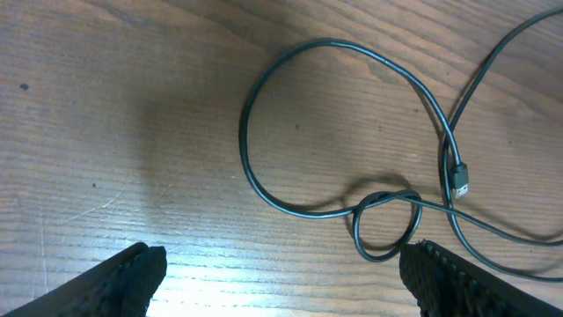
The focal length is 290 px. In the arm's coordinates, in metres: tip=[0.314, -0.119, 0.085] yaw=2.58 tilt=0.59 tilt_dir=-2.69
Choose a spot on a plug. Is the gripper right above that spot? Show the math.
Plug: at (458, 172)
Going straight down, the gripper lands at: (233, 215)
Offset right in the picture ~ 0.177 m
Offset up in the picture ~ 0.030 m
Picture right, in the arm's axes = (cos(yaw), sin(yaw)) = (cos(2.58), sin(2.58)) = (-0.846, 0.533)
Picture up, in the arm's axes = (-sin(yaw), cos(yaw)) = (-0.533, -0.846)
Move = offset right * picture right + offset up * picture up = 0.177 * (-0.846, 0.533) + 0.030 * (-0.533, -0.846) = (-0.166, 0.069) m
Target = tip + move = (0.314, -0.119) + (-0.166, 0.069) = (0.148, -0.050) m
Length of the move = sqrt((-0.166)**2 + 0.069**2) = 0.180 m
Lined up (within 0.02 m)? 0.180 >= 0.02, so no
